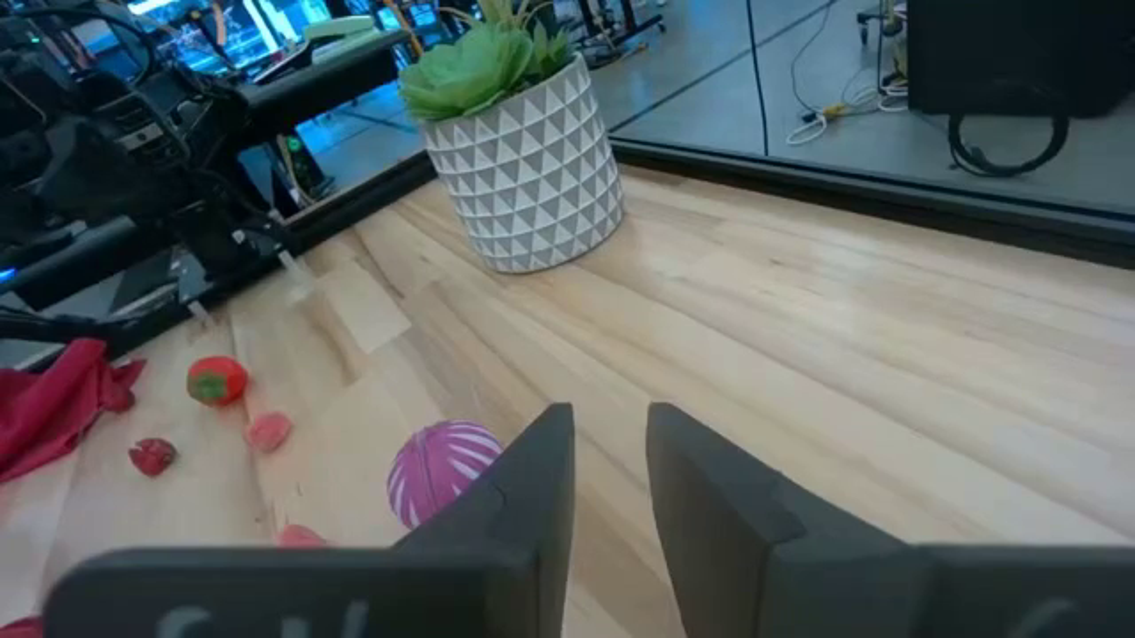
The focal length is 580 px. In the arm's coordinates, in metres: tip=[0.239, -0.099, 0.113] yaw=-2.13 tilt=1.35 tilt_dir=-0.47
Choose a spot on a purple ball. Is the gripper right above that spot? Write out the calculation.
Purple ball: at (446, 468)
Spot straight below the gripper: below the image
Gap right in the image ≈ -0.101 m
Gap up in the image ≈ 0.091 m
Image right, in the arm's axes = (cos(yaw), sin(yaw)) = (cos(-2.13), sin(-2.13)) = (-0.531, -0.848)
Image up, in the arm's axes = (-sin(yaw), cos(yaw)) = (0.848, -0.531)
Move = gap right × image right + gap up × image up = -0.101 × (-0.531, -0.848) + 0.091 × (0.848, -0.531) = (0.131, 0.037) m
Goal = tip + move = (0.239, -0.099) + (0.131, 0.037) = (0.370, -0.062) m
Length of the move = √(0.131² + 0.037²) = 0.136 m
Lined up (within 0.02 m)? 0.136 ≥ 0.02, so no
